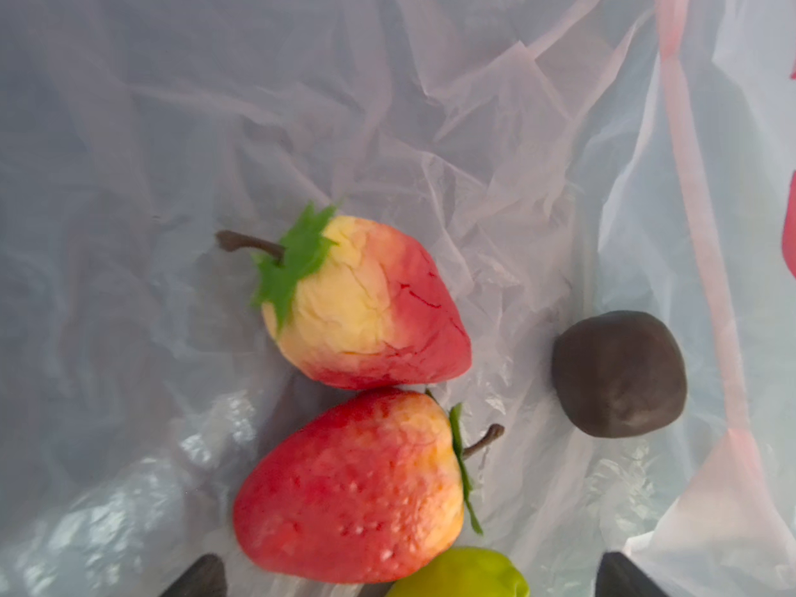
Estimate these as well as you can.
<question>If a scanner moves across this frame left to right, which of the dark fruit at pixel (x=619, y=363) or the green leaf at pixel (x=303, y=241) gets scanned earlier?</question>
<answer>the green leaf</answer>
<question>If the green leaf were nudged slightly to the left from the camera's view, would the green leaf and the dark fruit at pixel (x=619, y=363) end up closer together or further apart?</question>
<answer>further apart</answer>
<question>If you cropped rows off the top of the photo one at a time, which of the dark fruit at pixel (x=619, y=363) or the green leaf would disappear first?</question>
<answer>the green leaf</answer>
